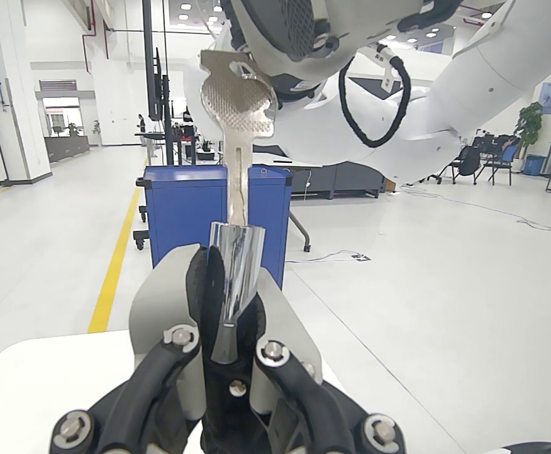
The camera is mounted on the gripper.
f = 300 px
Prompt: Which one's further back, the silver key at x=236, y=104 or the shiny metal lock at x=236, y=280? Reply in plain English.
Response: Between the silver key at x=236, y=104 and the shiny metal lock at x=236, y=280, the one lying at greater depth is the silver key.

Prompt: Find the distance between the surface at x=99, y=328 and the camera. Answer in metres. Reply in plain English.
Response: From where the picture was taken, the surface at x=99, y=328 is about 1.408 m away.

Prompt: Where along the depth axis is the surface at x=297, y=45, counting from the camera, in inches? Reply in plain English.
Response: The surface at x=297, y=45 appears at a camera distance of 4.5 in.

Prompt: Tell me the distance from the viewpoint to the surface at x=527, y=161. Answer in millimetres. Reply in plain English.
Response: The surface at x=527, y=161 lies at roughly 6740 mm from the camera.

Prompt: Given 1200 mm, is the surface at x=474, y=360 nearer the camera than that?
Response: No.

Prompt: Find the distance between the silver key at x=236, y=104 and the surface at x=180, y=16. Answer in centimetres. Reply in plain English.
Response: The vector from the silver key at x=236, y=104 to the surface at x=180, y=16 has a length of 814.9 cm.

